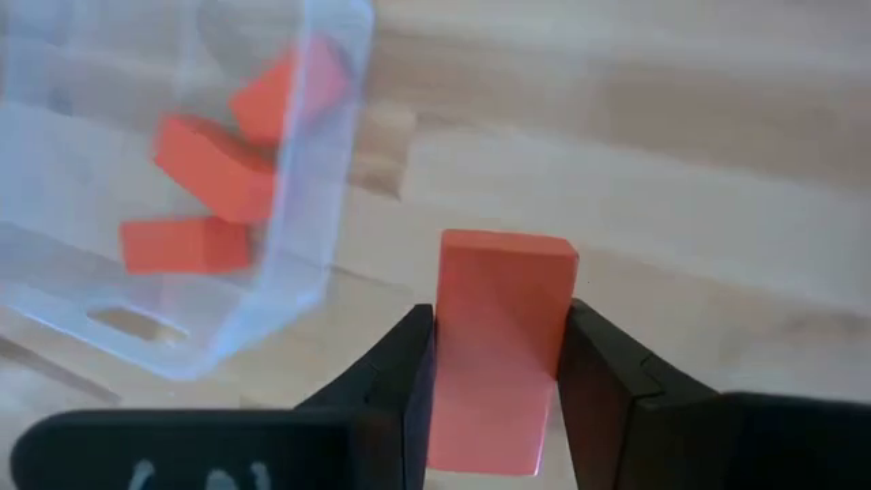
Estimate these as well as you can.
Question: Please, the length of the red block at (225, 172), in inches?
Answer: 2.7 inches

Question: Does the red block at (225, 172) measure less than 0.9 inches from side to side? Reply YES or NO.
Answer: NO

